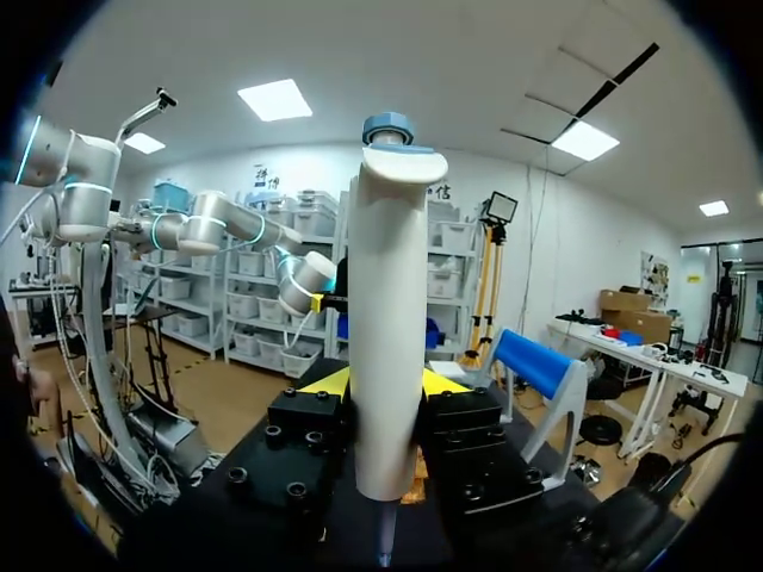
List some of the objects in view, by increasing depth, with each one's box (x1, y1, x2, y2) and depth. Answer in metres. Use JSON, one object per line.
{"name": "white plastic bin", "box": [281, 342, 323, 378], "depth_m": 1.996}
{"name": "white plastic bin", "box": [427, 269, 461, 299], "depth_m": 2.010}
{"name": "white plastic bin", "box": [440, 223, 472, 253], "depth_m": 2.064}
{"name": "white plastic bin", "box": [297, 189, 339, 213], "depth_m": 2.117}
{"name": "white plastic bin", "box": [294, 205, 336, 237], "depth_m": 2.126}
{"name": "white plastic bin", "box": [258, 335, 284, 369], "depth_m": 2.133}
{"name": "white plastic bin", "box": [228, 293, 259, 318], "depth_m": 2.150}
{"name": "white plastic bin", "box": [258, 297, 286, 324], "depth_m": 2.173}
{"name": "white plastic bin", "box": [291, 312, 325, 330], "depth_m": 2.187}
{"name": "white plastic bin", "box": [263, 251, 275, 279], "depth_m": 2.188}
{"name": "white plastic bin", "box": [238, 251, 265, 276], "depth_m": 2.203}
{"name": "white plastic bin", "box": [234, 331, 260, 356], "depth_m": 2.219}
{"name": "white plastic bin", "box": [163, 250, 191, 267], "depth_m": 2.221}
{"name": "white plastic bin", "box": [160, 276, 191, 299], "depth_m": 2.239}
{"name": "white plastic bin", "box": [178, 313, 209, 337], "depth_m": 2.264}

